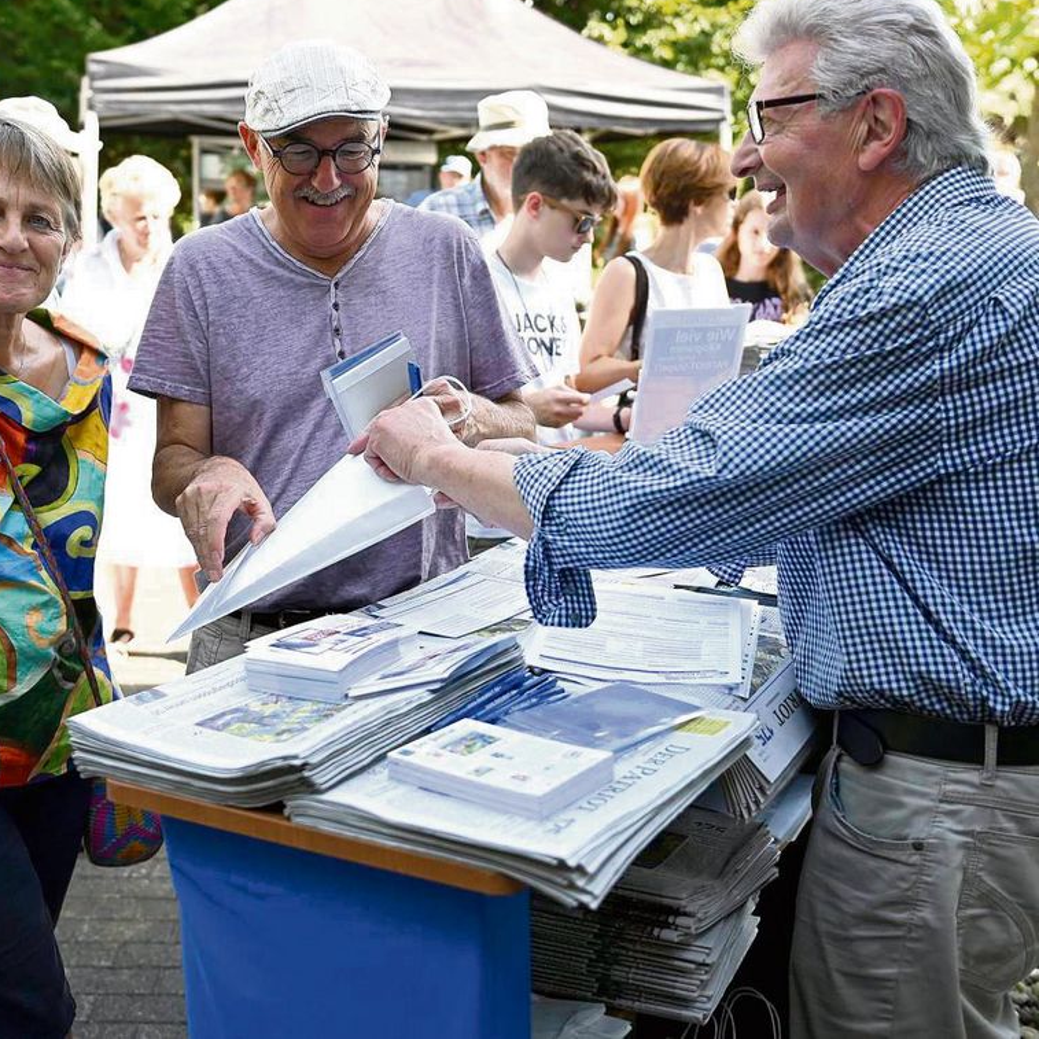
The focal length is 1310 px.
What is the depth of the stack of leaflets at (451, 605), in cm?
207.4
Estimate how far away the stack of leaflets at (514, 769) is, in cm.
135.3
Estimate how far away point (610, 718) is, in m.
1.571
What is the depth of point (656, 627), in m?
1.977
